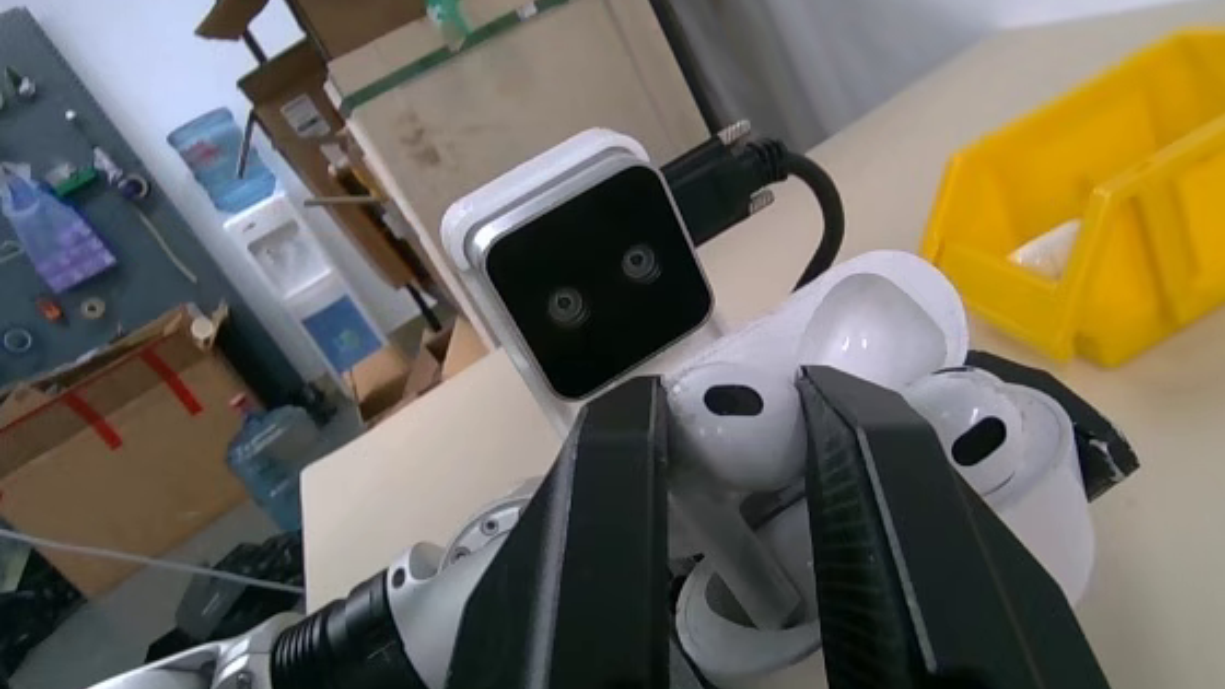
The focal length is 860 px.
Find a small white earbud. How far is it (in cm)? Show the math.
Location: (978, 425)
Opposite edges: (940, 373), (1014, 474)
Size in pixels = √((1014 − 940)² + (474 − 373)²) = 125 px
Real size ≈ 1.6 cm
Depth = focal length × real size / size in pixels = 860 × 1.6 / 125 = 11.0 cm
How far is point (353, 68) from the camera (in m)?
1.053
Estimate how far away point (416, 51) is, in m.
1.075
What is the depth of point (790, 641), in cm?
10.7
